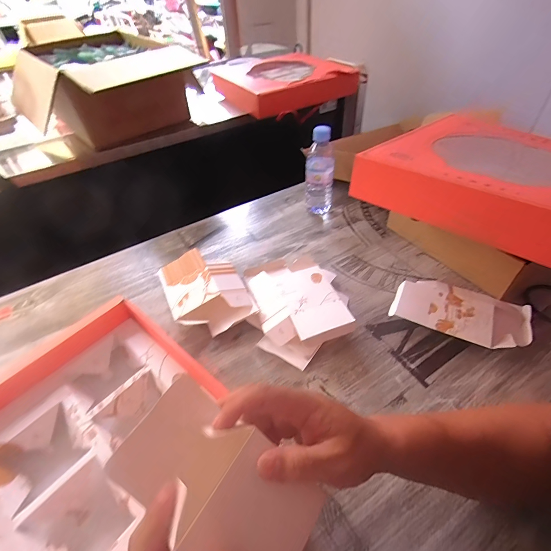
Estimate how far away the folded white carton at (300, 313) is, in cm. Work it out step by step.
Endpoints: (267, 262), (303, 370)
Physical size ~ 18.7 cm
Size in pixels = sqrt((303 - 267)**2 + (370 - 262)**2) = 114 px
Focal length ~ 320 px
Depth = focal length * physical size / size in pixels = 320 * 18.7 / 114 = 52.5 cm
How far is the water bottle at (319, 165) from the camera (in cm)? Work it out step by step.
Endpoints: (323, 125), (316, 214)
Physical size ~ 19.4 cm
Size in pixels = sqrt((323 - 316)**2 + (214 - 125)**2) = 89 px
Depth = focal length * physical size / size in pixels = 320 * 19.4 / 89 = 69.8 cm
